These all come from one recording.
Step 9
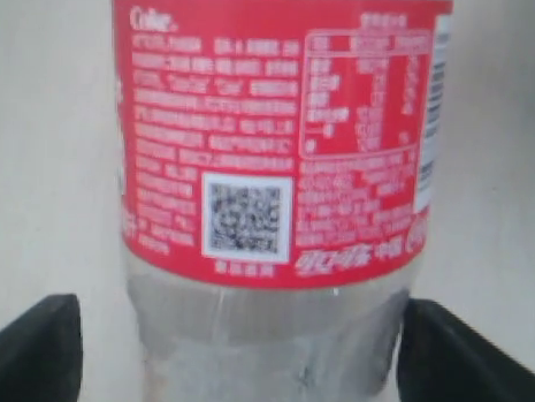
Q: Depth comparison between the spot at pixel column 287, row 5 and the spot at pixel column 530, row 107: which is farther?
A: It's the spot at pixel column 530, row 107.
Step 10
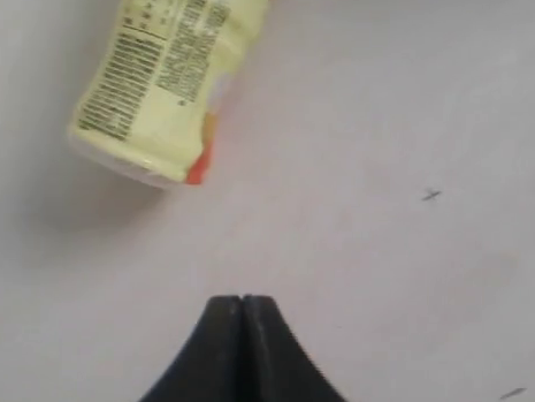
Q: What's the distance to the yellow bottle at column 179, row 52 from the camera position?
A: Roughly 22.7 centimetres.
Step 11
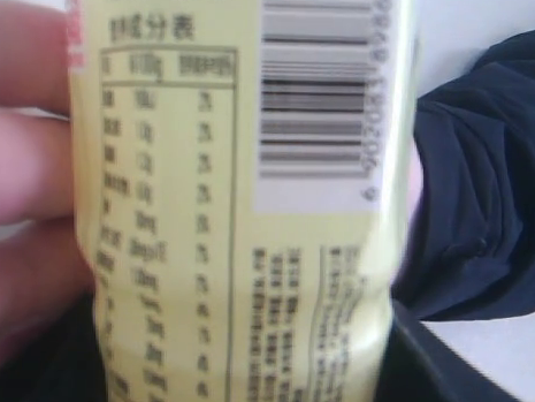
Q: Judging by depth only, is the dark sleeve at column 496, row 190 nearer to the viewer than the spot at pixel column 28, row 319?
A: No.
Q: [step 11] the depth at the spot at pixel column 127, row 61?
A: The camera is 7.3 centimetres from the spot at pixel column 127, row 61.
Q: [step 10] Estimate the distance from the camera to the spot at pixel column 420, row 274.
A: Around 29.3 centimetres.
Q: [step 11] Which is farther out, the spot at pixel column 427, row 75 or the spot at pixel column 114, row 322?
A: Probably the spot at pixel column 427, row 75.
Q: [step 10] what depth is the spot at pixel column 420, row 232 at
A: Estimated at 29.2 centimetres.
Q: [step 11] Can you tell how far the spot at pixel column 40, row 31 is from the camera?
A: 9.6 centimetres or so.
